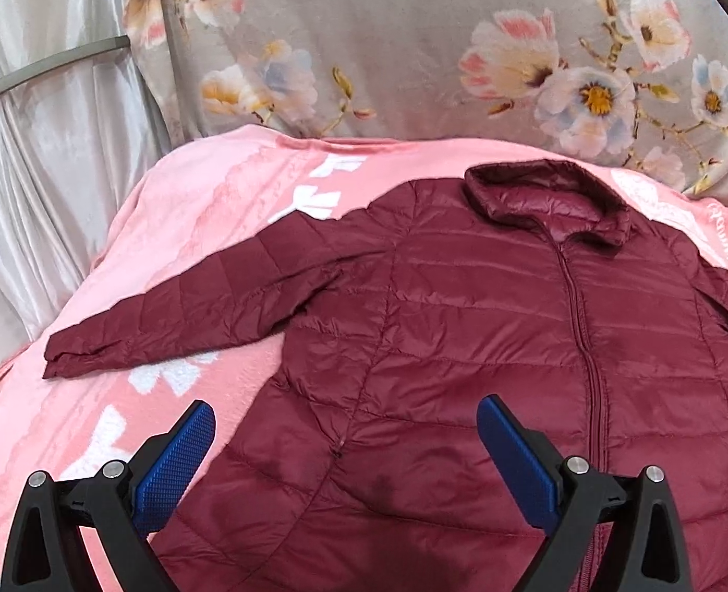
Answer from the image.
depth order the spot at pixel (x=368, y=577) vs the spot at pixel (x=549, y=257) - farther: The spot at pixel (x=549, y=257)
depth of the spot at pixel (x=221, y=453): 0.187 m
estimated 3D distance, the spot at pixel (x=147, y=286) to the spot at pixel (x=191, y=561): 0.378 m
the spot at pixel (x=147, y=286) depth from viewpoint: 0.384 m
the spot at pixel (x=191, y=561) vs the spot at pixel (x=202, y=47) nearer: The spot at pixel (x=191, y=561)
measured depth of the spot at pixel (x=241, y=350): 0.278 m
